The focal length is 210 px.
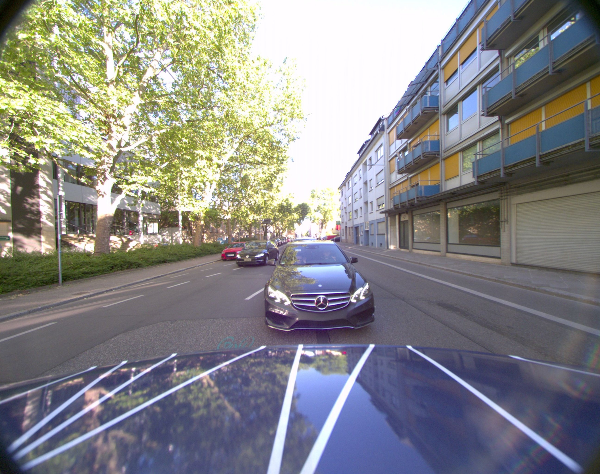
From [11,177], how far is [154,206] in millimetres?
18872

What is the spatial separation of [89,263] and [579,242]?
718 inches

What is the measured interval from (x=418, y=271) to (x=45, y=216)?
22.6 meters

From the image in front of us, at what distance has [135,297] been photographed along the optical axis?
22.2 ft

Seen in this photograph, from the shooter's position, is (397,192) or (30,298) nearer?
(30,298)

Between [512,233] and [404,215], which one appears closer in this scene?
[512,233]

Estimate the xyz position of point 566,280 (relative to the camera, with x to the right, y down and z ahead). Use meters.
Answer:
(8.45, 1.31, 6.71)

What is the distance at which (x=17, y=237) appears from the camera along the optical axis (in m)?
12.4

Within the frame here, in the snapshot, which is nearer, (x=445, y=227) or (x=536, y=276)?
(x=536, y=276)

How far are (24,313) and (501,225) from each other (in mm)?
16261

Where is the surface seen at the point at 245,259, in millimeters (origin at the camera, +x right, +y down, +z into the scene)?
(-3011, 1082, 11409)

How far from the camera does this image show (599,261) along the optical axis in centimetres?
625

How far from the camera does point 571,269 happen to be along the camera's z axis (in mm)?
6914

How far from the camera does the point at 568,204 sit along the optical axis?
22.7 feet

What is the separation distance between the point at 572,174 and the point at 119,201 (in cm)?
1858

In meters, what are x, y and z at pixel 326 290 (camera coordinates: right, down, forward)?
(0.41, 0.80, 3.34)

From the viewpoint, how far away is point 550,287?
602 cm

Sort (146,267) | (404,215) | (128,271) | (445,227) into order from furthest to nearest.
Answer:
(404,215) > (445,227) > (146,267) > (128,271)

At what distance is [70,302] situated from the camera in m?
6.28

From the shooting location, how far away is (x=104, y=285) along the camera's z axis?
820 cm

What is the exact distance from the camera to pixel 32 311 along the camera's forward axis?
5.49 meters

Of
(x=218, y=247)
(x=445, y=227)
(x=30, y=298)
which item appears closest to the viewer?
(x=30, y=298)

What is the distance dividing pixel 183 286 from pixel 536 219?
13510mm
